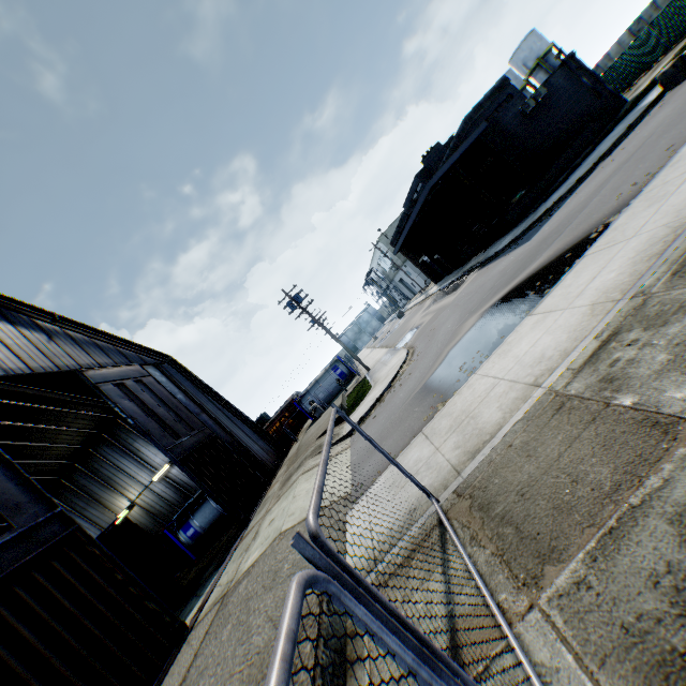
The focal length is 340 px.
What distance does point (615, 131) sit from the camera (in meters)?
17.4

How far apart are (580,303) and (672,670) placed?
5664mm

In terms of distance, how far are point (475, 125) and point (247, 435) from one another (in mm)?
25728

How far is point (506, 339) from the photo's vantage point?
26.5 feet

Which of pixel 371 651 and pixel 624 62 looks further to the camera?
pixel 624 62

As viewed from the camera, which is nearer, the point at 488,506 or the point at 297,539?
the point at 297,539

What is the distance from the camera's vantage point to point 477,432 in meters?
5.88

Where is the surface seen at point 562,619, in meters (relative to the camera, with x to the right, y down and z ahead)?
(1.69, 2.13, 2.64)

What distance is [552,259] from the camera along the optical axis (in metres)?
10.5

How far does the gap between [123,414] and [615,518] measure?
17710 mm

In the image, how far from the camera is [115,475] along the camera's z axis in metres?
24.7

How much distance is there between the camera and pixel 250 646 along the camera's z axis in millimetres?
5762

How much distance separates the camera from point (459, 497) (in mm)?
4906

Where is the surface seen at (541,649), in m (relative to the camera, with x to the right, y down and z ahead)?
(1.51, 2.32, 2.60)

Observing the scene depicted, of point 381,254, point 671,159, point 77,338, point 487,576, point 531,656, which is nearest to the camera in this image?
point 531,656

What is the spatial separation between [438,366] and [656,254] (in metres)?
7.21

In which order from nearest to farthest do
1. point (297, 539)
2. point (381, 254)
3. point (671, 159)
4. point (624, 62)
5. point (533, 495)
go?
point (297, 539)
point (533, 495)
point (671, 159)
point (624, 62)
point (381, 254)

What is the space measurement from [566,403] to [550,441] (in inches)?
25.0

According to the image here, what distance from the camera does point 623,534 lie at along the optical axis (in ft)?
8.99

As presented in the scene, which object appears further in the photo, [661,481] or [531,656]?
[661,481]

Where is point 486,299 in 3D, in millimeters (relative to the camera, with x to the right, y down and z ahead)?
(5795, -1758, 13891)

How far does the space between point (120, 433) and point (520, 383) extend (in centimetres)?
2693

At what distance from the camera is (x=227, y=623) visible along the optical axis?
7.45 meters
